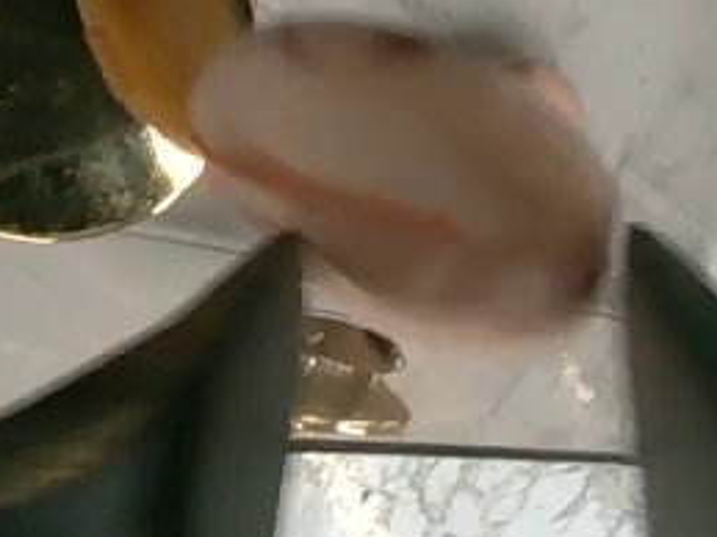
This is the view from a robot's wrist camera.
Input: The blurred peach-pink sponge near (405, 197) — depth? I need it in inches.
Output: 5.6
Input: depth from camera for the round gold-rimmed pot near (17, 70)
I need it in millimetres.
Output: 152
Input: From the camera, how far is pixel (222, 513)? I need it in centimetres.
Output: 10.1
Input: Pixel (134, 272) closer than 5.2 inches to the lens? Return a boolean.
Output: False
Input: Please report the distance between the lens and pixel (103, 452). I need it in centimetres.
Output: 7.9
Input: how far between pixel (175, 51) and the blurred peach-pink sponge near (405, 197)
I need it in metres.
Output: 0.044
